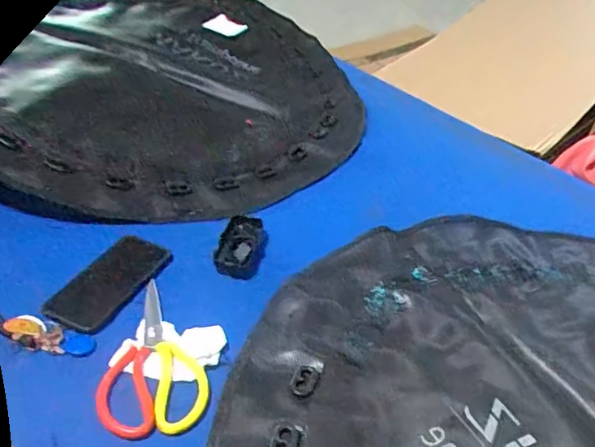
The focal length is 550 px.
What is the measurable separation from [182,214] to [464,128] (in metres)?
0.656

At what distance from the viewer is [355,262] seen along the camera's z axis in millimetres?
745

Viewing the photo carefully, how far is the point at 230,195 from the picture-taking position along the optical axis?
2.884 feet

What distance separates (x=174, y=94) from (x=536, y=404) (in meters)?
0.852

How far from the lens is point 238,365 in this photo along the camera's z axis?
0.619 meters

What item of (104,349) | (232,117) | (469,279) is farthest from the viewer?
(232,117)

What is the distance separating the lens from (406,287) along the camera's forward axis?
72.0 centimetres

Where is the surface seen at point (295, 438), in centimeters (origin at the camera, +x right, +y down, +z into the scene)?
(-0.2, 21.8, 55.4)

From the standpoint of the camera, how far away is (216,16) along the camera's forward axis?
1.332 m

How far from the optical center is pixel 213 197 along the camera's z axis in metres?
0.866

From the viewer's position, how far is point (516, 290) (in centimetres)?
76.2

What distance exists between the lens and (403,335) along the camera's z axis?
2.173ft

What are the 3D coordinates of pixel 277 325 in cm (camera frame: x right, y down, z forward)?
(-2.5, 12.5, 67.0)

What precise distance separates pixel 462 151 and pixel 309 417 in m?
0.718

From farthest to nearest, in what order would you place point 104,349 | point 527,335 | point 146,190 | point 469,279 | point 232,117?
point 232,117, point 146,190, point 469,279, point 527,335, point 104,349

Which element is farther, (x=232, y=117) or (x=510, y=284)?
(x=232, y=117)

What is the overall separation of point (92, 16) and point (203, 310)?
82.0 cm

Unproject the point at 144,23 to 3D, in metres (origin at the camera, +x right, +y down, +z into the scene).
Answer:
(-0.338, -0.443, 1.211)

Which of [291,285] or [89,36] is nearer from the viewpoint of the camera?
[291,285]

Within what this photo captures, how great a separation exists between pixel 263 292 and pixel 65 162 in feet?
1.240

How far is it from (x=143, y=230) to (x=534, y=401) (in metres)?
0.548

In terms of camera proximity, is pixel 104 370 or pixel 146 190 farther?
pixel 146 190

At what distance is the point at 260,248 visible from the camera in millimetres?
775
